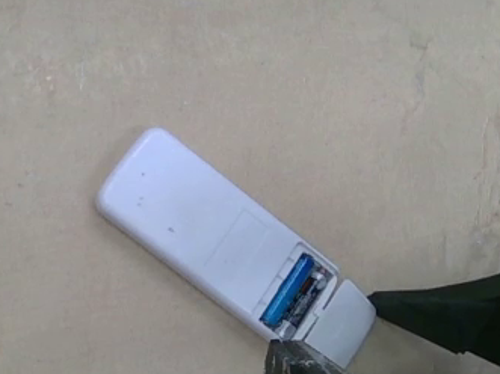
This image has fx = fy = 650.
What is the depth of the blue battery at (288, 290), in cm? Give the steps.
Actual span: about 4.3 cm
Opposite edges: (267, 324), (310, 257)
Apparent span = sqrt((310 - 267)^2 + (324 - 257)^2) = 80 px
Depth = focal length * actual span / apparent span = 650 * 4.3 / 80 = 34.9 cm
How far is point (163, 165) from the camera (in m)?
0.33
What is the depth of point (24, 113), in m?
0.33
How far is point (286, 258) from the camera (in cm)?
33.9
